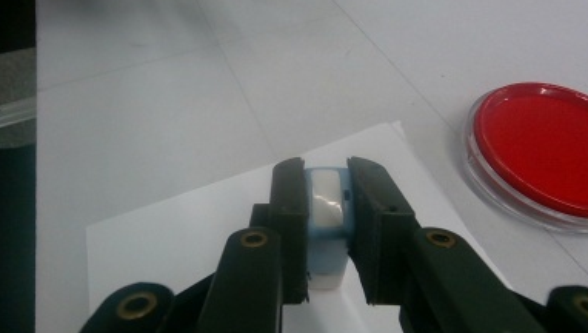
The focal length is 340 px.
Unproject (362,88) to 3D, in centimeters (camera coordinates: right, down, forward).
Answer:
(4.0, -4.5, 19.2)

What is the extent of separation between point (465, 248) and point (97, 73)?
0.703ft

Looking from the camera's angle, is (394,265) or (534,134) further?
(534,134)

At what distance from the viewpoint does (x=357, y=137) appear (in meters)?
0.170

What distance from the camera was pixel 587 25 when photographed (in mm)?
227

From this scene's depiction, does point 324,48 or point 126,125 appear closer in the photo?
point 126,125

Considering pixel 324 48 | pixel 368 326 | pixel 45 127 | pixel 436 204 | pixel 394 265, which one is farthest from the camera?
pixel 324 48

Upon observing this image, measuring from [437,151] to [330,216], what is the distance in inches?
4.03

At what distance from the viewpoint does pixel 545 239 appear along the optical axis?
139 mm

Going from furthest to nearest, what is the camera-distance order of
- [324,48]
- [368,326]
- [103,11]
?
[103,11]
[324,48]
[368,326]

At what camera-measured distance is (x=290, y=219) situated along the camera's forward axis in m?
0.075

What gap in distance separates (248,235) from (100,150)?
0.429ft

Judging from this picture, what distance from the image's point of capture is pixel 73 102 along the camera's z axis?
0.610 ft

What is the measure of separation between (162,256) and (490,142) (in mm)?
151

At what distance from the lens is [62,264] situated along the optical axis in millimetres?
135

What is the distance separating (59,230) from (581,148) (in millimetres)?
235

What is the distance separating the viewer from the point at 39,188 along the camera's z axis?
15.5 centimetres

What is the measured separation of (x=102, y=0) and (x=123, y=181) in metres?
0.166

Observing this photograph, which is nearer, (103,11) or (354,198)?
(354,198)

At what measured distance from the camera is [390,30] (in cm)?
22.4

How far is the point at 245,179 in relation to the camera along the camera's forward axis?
15.6cm

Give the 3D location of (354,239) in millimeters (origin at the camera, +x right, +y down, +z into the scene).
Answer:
(16, 19, 87)

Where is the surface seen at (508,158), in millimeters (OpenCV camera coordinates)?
(96, -4, 148)
